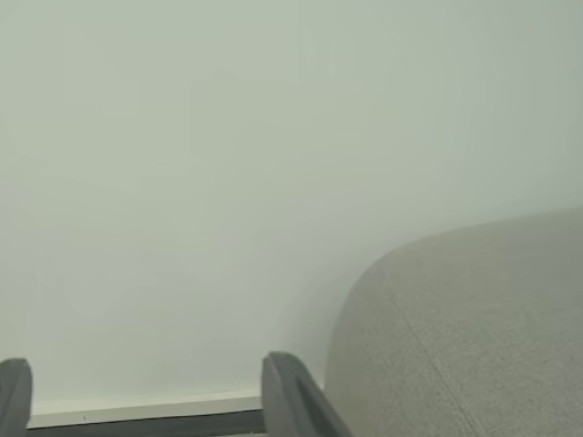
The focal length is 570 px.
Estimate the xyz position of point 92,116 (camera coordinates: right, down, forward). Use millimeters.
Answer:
(-201, -107, 582)

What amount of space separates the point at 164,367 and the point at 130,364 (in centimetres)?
4.5

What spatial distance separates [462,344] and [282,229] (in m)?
0.315

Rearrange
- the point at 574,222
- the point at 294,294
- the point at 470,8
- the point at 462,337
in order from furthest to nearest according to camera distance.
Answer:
the point at 294,294, the point at 470,8, the point at 574,222, the point at 462,337

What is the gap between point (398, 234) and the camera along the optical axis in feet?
2.263

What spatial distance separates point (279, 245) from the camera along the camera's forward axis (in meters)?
0.675

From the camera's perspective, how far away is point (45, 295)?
65.3 cm

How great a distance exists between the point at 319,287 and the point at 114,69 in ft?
1.102

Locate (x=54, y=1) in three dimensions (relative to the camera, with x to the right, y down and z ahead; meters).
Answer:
(-0.219, -0.204, 0.535)

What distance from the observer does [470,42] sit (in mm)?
616

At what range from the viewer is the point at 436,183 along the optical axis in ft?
2.204

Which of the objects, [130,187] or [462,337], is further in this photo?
[130,187]

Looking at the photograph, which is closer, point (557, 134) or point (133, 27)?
point (133, 27)

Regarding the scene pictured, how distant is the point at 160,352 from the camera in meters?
0.713

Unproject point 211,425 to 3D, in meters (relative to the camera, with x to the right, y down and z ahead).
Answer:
(-0.105, 0.285, 0.765)

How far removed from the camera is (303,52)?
594 millimetres

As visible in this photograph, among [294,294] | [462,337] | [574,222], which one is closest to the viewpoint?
[462,337]

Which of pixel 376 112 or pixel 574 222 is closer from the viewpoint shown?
pixel 574 222

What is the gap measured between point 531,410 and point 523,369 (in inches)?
1.24

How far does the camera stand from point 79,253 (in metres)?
0.638

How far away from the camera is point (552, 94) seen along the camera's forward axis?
64.9 centimetres

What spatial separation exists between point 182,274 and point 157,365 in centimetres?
14.1

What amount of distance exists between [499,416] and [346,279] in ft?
1.274
